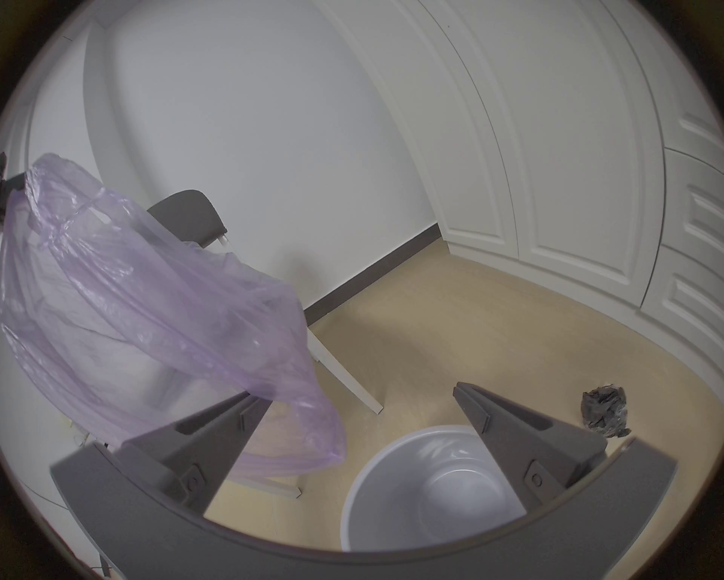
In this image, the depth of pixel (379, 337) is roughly 71.8 cm.
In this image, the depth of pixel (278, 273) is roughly 87.6 cm.
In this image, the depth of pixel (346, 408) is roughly 53.6 cm.
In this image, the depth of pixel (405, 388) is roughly 50.7 cm.
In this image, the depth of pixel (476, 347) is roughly 49.0 cm.
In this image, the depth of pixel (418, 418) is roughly 42.0 cm.
